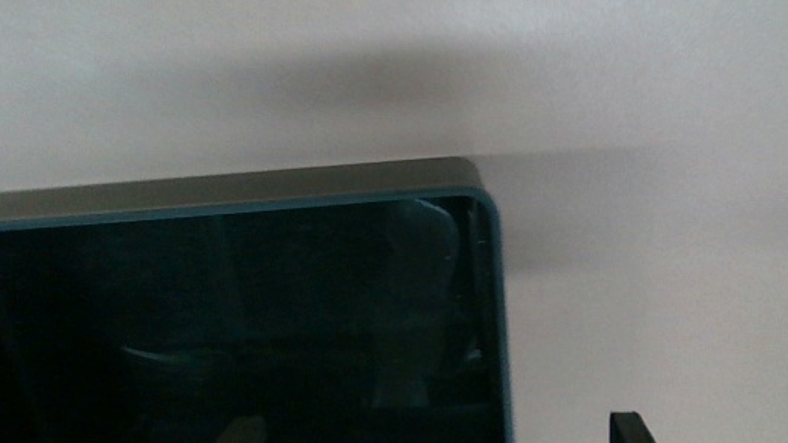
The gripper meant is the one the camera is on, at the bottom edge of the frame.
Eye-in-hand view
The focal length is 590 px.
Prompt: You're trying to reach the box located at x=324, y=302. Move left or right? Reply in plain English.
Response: Relative to the gripper, the box is on the left.

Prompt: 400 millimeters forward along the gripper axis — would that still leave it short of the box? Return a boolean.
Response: False

